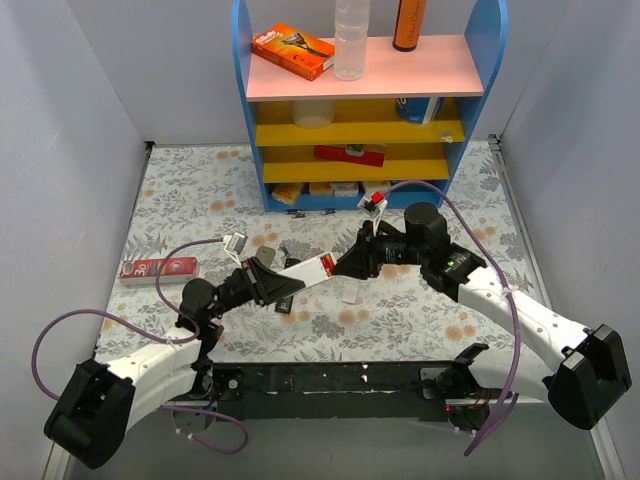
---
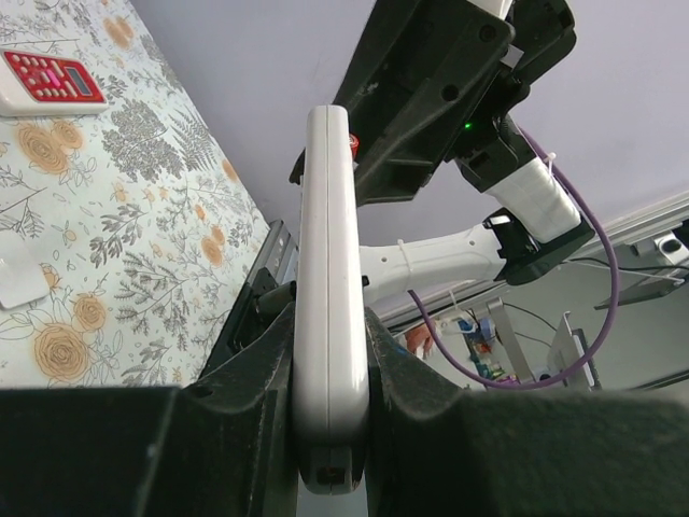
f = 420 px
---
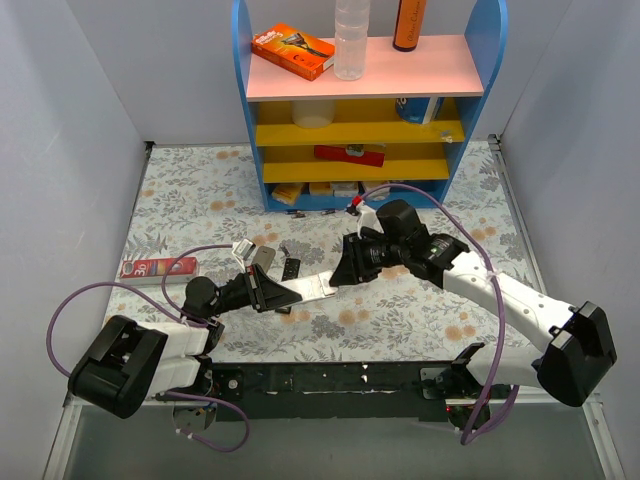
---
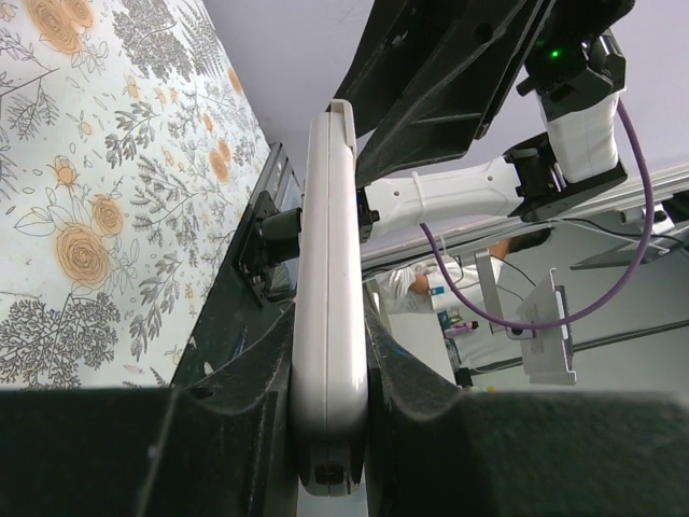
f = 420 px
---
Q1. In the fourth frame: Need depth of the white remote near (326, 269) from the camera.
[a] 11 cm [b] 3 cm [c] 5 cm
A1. a

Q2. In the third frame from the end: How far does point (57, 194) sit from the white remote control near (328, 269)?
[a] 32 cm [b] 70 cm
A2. a

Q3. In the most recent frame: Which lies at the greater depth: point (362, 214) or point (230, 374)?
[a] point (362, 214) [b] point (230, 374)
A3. a

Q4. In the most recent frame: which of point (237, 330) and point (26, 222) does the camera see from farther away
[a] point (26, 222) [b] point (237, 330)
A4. b

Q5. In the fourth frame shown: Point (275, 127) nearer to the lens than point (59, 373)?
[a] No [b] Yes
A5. a

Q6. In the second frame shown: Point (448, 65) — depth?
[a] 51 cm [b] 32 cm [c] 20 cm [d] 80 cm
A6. c

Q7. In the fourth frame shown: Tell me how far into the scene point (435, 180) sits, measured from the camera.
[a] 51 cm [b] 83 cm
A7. a

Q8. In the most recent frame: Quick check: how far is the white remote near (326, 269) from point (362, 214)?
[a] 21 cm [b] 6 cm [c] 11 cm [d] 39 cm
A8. d

